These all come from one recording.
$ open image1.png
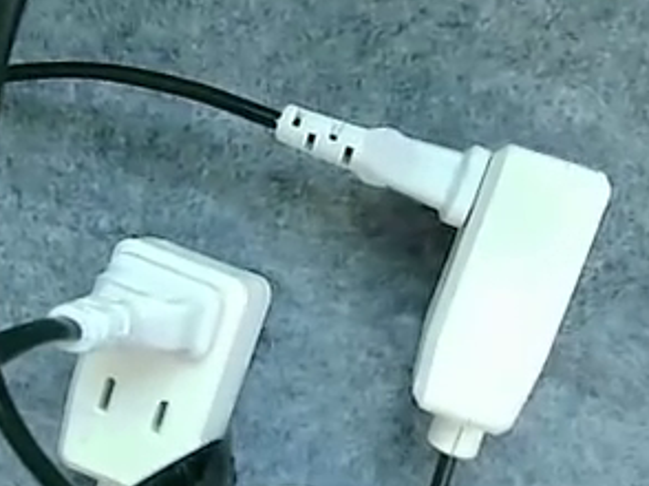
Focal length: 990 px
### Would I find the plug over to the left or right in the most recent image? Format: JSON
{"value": "right"}

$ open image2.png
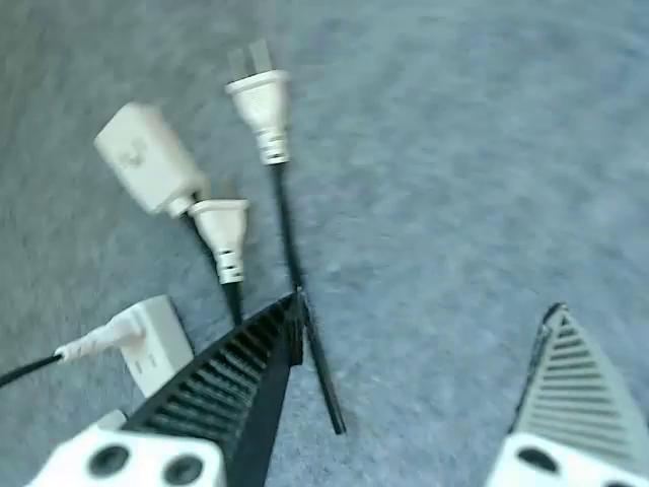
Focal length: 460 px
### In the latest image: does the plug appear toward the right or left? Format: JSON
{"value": "left"}

